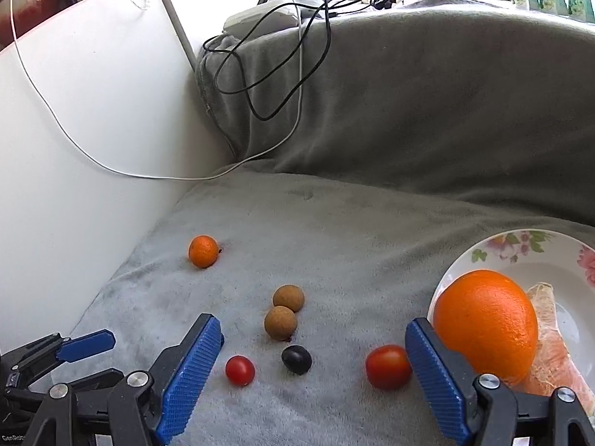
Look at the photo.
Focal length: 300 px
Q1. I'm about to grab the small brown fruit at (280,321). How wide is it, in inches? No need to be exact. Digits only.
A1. 1

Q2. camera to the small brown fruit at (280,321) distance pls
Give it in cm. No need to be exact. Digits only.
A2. 23

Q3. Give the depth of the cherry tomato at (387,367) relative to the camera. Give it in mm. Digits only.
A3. 174

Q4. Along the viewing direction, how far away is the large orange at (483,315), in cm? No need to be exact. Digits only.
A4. 13

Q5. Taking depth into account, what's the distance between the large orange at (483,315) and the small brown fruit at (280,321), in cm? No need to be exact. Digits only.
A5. 15

